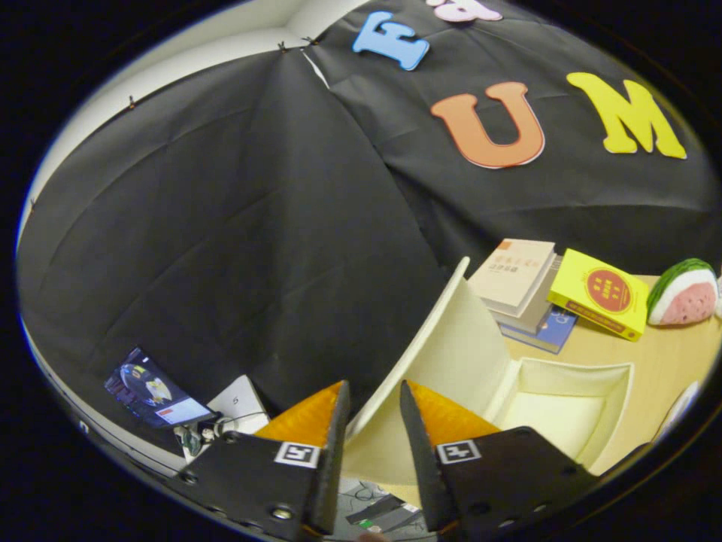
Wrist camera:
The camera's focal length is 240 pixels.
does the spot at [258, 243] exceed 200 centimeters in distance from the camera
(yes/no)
No

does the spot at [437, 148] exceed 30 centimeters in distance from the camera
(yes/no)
Yes

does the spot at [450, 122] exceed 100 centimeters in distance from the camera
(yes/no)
No

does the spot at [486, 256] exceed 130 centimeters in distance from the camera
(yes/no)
No

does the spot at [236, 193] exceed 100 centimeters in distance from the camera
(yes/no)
No

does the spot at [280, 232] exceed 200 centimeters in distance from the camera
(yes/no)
No

